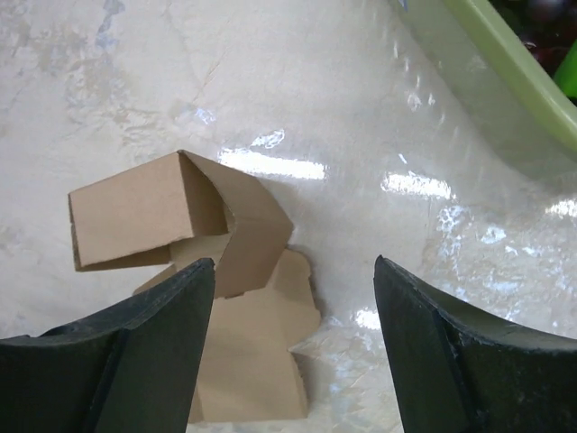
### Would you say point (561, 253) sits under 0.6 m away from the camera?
Yes

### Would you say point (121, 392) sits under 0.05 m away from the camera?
No

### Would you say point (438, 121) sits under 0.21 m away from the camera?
No

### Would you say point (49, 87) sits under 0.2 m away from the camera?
No

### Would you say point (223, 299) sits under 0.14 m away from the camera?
No

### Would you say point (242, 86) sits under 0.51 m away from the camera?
Yes

